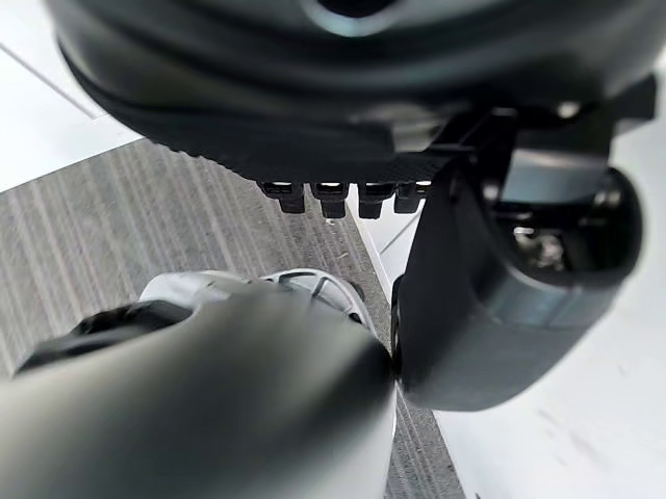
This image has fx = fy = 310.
Tell me how far into the scene the point at (168,171) sits, measured from the camera.
Answer: Approximately 633 mm
Give me the range from the camera to the point at (273,217).
Answer: Approximately 631 mm
Are the camera and the floor located at (156,230) separated by more than 400 mm? Return a boolean.
Answer: True
